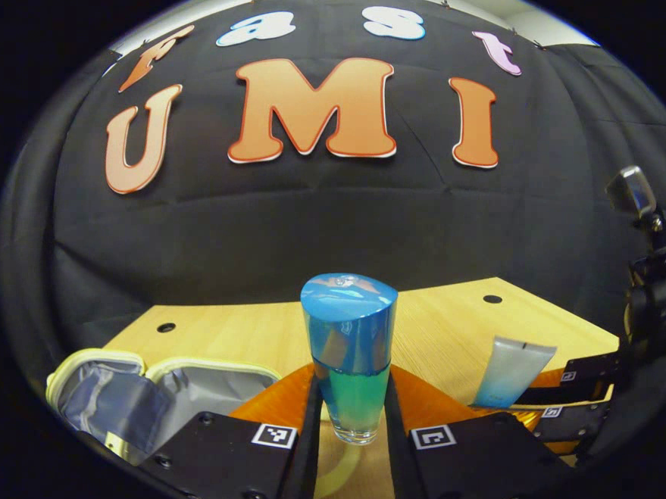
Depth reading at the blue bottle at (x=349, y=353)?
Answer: Roughly 8.8 centimeters.
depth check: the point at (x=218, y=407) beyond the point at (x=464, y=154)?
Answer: No.
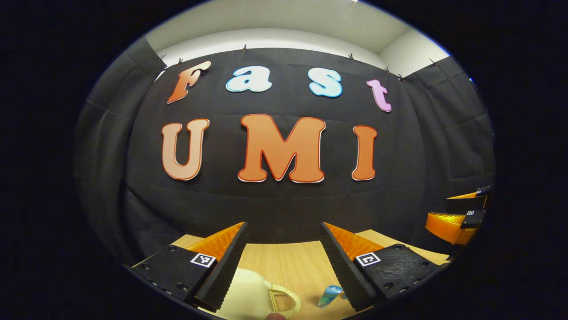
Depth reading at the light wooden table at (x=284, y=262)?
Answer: Roughly 52.3 centimeters.
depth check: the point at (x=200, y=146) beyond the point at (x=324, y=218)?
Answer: No.
